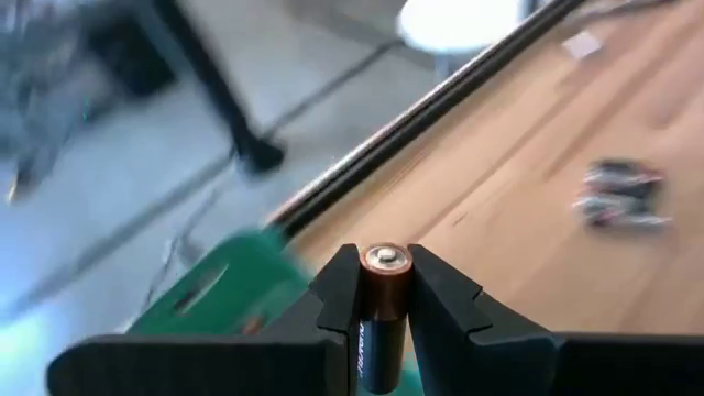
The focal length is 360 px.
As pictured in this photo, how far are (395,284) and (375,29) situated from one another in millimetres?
2536

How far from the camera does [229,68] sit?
8.138ft

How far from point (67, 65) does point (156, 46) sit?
57.6 centimetres

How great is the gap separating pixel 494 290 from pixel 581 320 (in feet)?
0.20

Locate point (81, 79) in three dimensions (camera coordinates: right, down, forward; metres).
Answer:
(-1.757, -0.782, 2.272)

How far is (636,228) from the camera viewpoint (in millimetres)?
286

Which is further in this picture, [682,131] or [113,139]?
[113,139]

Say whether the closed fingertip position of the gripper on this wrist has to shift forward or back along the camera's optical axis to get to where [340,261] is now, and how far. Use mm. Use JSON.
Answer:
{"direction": "back", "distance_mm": 19}

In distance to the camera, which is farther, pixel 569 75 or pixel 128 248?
pixel 128 248

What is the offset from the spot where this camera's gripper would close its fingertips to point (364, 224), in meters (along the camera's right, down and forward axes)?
(0.000, 0.005, 0.246)

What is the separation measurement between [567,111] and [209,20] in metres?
3.40

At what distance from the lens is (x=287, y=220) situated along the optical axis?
0.36m

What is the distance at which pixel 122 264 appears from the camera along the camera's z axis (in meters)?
1.57

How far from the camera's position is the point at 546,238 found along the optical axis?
303mm

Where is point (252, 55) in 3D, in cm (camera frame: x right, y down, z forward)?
(-72.7, -103.8, 253.3)

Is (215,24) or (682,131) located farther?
(215,24)

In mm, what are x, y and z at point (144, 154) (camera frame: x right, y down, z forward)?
(-1213, -268, 2046)

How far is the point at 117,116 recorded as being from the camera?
2389 millimetres

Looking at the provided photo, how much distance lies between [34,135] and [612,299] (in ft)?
10.81

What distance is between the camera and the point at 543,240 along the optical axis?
302 mm

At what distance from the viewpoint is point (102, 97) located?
238.2cm

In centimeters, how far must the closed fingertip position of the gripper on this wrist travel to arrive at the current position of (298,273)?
18.7

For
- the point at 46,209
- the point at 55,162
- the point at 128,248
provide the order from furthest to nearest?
1. the point at 55,162
2. the point at 46,209
3. the point at 128,248

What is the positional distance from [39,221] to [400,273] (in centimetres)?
247.8

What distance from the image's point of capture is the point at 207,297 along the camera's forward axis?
0.937 ft

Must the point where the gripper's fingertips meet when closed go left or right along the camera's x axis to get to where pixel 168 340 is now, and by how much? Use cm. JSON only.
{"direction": "left", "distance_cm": 2.8}

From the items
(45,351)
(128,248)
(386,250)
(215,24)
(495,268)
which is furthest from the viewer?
(215,24)
